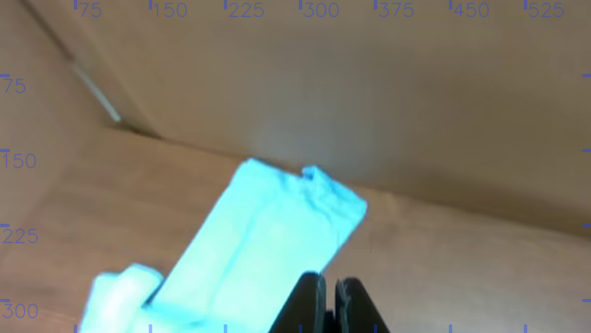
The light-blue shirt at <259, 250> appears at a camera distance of 58 cm.
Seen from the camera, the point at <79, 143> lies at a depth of 71 cm.
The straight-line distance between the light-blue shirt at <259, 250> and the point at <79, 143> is 35 cm.
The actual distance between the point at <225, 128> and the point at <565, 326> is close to 50 cm.
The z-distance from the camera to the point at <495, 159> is 47 cm.
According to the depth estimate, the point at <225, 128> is 61 cm from the camera.
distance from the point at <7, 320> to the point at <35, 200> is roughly 17 cm
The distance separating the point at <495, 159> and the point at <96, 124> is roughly 61 cm.
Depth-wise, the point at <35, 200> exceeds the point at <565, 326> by 16 cm.
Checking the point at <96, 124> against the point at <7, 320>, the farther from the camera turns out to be the point at <96, 124>.
